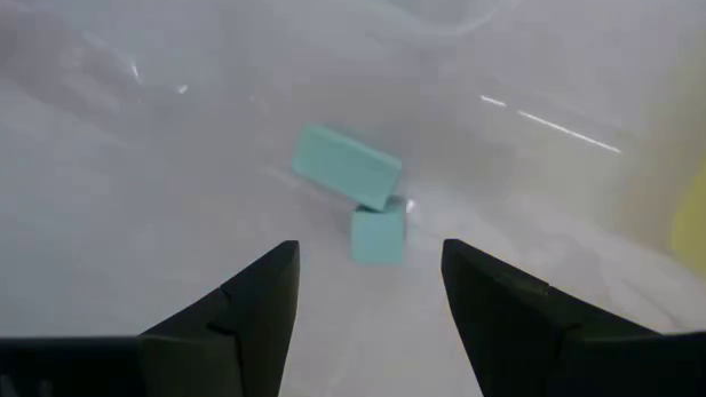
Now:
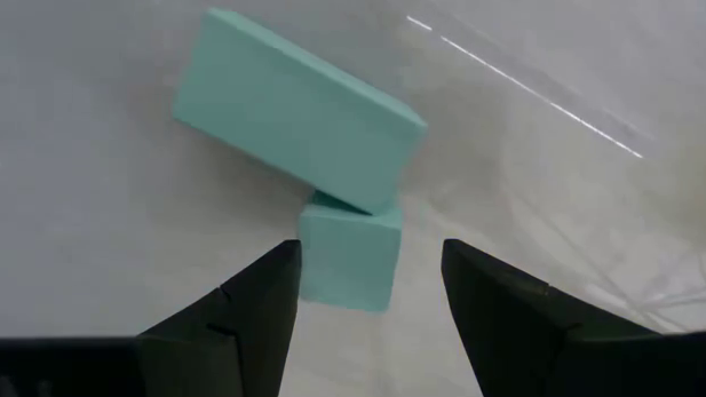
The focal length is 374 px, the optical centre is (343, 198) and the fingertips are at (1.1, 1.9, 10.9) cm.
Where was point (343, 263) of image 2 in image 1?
[371, 239]
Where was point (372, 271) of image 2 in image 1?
[386, 243]
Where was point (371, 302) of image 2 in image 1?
[388, 261]
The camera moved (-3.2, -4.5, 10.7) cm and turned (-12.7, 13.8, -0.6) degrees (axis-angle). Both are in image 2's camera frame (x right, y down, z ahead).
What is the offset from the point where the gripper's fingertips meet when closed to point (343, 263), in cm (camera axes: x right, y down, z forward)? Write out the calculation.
In image 1: (371, 239)
Lens distortion: small
Corrected for the turn = (371, 239) rotated by (12.7, -13.8, 0.6) degrees = (280, 155)
Parallax in y = 155 - 263 = -108 px
Pixels from centre = 155 - 198 = -43 px
Depth = (focal length × move down - pixels from centre × move ahead) / parallax = (374 × (-4.5) - (-43) × 10.7) / (-108) = (-1683 - (-460.1)) / (-108) = -1222.9 / (-108) = 11.3 cm
Right of the camera = (x - centre x) × depth / focal length = (343 - 343) × 11.3 / 374 = 0.0 cm
Down from the camera = (y - centre y) × depth / focal length = (263 - 198) × 11.3 / 374 = 2.0 cm
Offset = (right, down, depth) - fingertips = (0.0, 2.0, 11.3) - (1.1, 1.9, 10.9) = (-1.1, 0.1, 0.4) cm
Is that point where the fingertips would close? yes
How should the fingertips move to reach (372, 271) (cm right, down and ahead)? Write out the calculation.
In image 1: (386, 243)
Lens distortion: small
Corrected for the turn = (386, 243) rotated by (12.7, -13.8, 0.6) degrees = (295, 159)
Parallax in y = 159 - 271 = -112 px
Pixels from centre = 159 - 198 = -39 px
Depth = (focal length × move down - pixels from centre × move ahead) / parallax = (374 × (-4.5) - (-39) × 10.7) / (-112) = (-1683 - (-417.3)) / (-112) = -1265.7 / (-112) = 11.3 cm
Right of the camera = (x - centre x) × depth / focal length = (372 - 343) × 11.3 / 374 = 0.9 cm
Down from the camera = (y - centre y) × depth / focal length = (271 - 198) × 11.3 / 374 = 2.2 cm
Offset = (right, down, depth) - fingertips = (0.9, 2.2, 11.3) - (1.1, 1.9, 10.9) = (-0.2, 0.3, 0.4) cm
Is that point where the fingertips would close? yes
